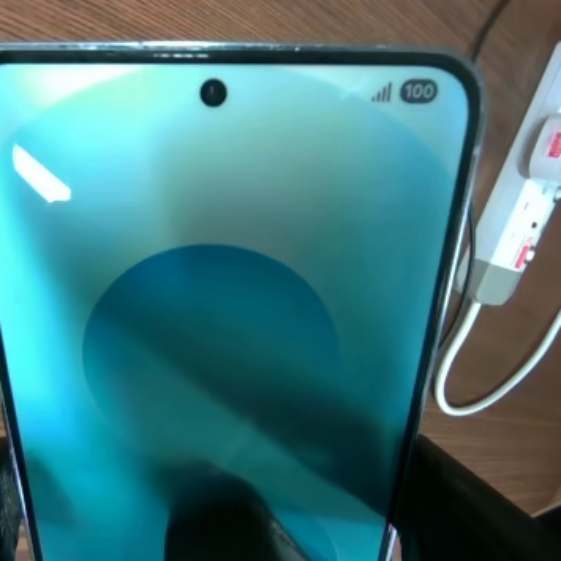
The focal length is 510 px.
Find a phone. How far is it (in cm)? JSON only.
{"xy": [214, 184], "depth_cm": 7.6}
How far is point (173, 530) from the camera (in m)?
0.10
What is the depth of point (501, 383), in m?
0.52
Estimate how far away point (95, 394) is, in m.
0.09
